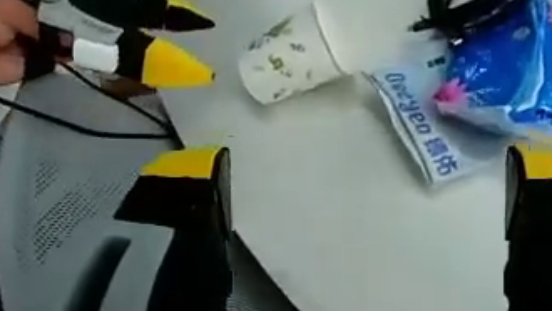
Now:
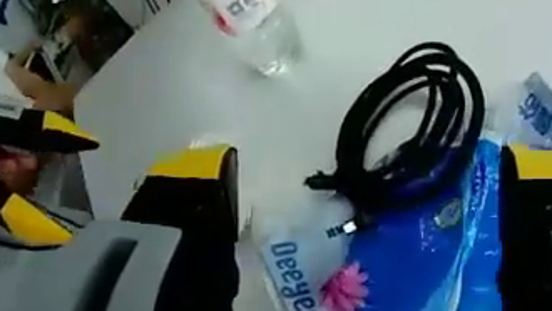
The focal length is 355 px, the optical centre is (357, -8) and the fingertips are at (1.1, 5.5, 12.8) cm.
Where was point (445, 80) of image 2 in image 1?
out of view
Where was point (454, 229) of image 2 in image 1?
[527, 39]
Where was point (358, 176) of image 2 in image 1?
[449, 16]
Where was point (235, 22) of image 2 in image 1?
out of view
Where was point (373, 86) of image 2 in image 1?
out of view
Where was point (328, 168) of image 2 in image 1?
[426, 15]
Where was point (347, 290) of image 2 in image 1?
[450, 95]
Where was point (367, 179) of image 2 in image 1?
[461, 10]
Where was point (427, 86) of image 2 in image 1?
out of view
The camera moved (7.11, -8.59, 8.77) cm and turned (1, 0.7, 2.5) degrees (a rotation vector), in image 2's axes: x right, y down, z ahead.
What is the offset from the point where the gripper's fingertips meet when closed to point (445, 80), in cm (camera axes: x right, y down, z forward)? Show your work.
In image 1: out of view, so can't triangulate
Estimated depth ≈ 20.0 cm
Right of the camera ≈ 5.2 cm
Down from the camera ≈ 5.2 cm
From the fingertips = (right, down, depth) − fingertips = (5.2, 5.2, 20.0) − (1.1, 5.5, 12.8) = (4.1, -0.3, 7.2) cm
Would closing now pinch that exact spot? no
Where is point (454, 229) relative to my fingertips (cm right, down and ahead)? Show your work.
In image 1: (527, 39)
Lens distortion: too large to triangulate
Estimated depth ≈ 13.5 cm
Right of the camera ≈ 4.5 cm
Down from the camera ≈ 11.2 cm
From the fingertips = (right, down, depth) − fingertips = (4.5, 11.2, 13.5) − (1.1, 5.5, 12.8) = (3.4, 5.7, 0.7) cm
Would closing now pinch that exact spot? no
